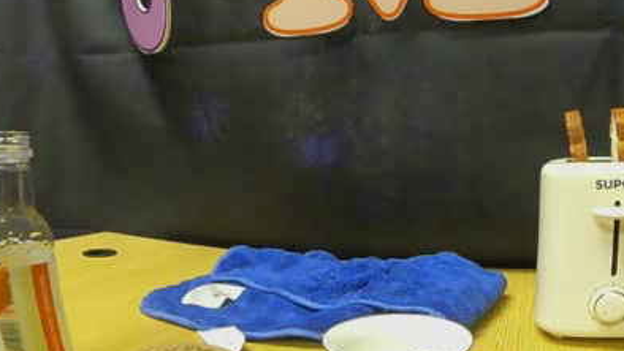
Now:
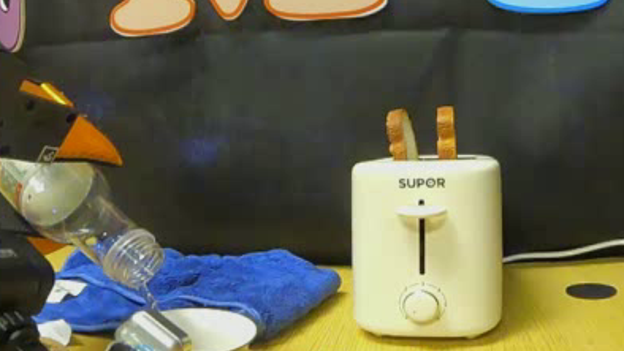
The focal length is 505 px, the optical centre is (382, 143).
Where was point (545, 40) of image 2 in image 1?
out of view
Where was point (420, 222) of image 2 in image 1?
[615, 223]
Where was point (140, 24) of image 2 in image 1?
[295, 24]
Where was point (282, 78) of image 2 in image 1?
[448, 78]
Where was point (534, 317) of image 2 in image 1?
out of view
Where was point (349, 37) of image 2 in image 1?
[511, 37]
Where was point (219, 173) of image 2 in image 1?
[380, 174]
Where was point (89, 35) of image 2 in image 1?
[239, 36]
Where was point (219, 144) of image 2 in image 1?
[381, 145]
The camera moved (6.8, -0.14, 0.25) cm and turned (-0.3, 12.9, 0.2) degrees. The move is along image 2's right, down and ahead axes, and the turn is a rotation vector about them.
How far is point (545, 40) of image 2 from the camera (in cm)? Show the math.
In image 1: out of view, so can't triangulate
Depth by eye ~ 60.6 cm
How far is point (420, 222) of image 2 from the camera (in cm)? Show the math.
In image 1: (615, 223)
Lens distortion: too large to triangulate
Depth by eye ~ 39.9 cm
